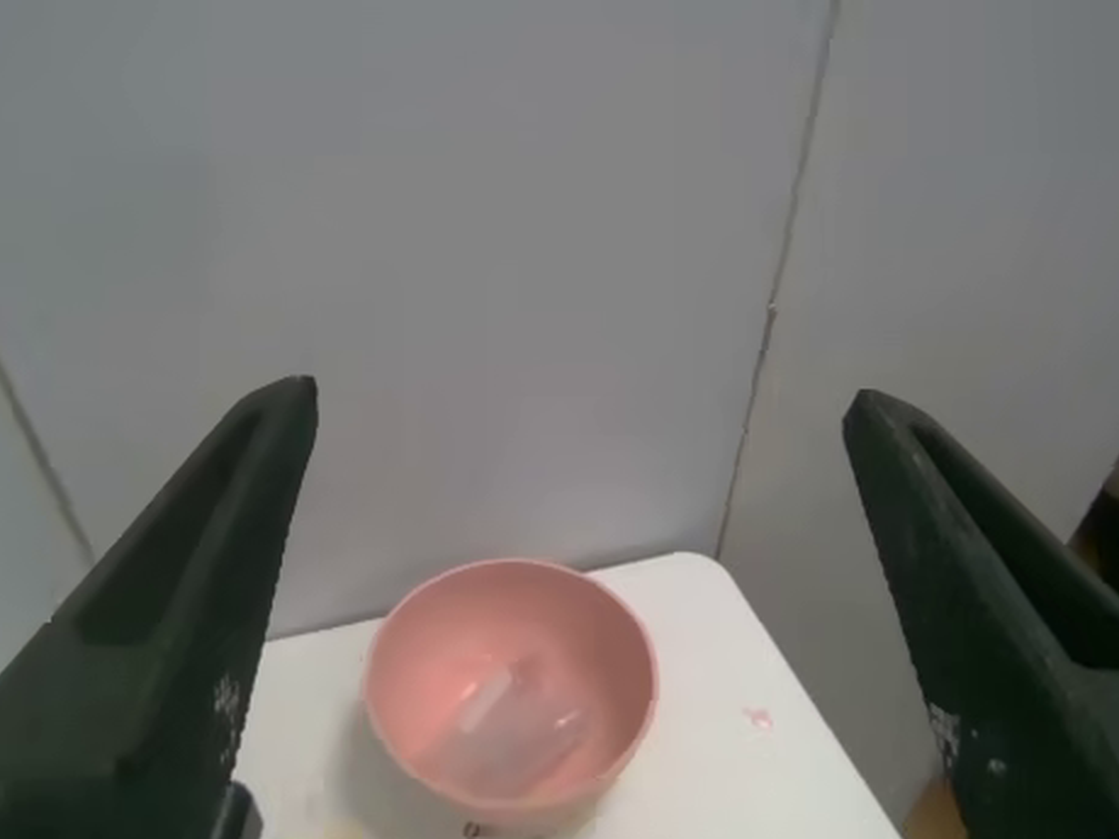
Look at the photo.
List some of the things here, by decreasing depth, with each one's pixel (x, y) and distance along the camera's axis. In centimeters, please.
1. pink bowl: [460, 626]; 45.2 cm
2. clear plastic object: [512, 730]; 43.4 cm

